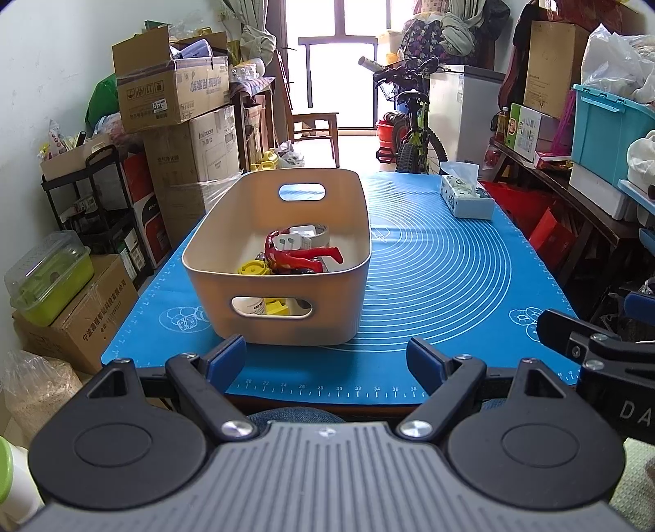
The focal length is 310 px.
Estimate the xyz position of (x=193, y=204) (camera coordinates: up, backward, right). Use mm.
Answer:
(255, -1122, -539)

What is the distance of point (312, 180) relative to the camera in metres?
0.509

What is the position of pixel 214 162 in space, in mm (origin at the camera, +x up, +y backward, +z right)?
(428, -1134, -464)

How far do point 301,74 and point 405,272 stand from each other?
3115 mm

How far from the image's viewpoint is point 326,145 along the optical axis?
258.5cm

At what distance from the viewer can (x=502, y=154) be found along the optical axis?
1213 mm

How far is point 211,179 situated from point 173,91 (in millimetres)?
419

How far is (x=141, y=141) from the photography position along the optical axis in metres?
1.001

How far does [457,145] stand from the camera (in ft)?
4.941

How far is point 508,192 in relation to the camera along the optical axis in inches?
43.56

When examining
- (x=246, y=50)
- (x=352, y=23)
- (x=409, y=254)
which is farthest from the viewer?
(x=352, y=23)

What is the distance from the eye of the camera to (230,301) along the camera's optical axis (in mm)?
299

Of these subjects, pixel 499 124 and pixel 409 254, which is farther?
pixel 499 124

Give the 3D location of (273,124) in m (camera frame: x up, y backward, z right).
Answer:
(1.033, -2.006, -0.395)

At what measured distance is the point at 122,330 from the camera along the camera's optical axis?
0.356 meters

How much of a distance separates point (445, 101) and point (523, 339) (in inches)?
68.51

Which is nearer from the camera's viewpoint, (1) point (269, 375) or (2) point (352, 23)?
(1) point (269, 375)

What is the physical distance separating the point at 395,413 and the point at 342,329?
106mm

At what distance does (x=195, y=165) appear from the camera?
1.018m

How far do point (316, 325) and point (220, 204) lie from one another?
0.224m

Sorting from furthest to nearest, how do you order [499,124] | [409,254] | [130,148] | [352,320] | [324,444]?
[499,124]
[130,148]
[409,254]
[352,320]
[324,444]

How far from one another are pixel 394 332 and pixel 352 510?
0.331 m

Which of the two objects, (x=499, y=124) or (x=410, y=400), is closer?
(x=410, y=400)
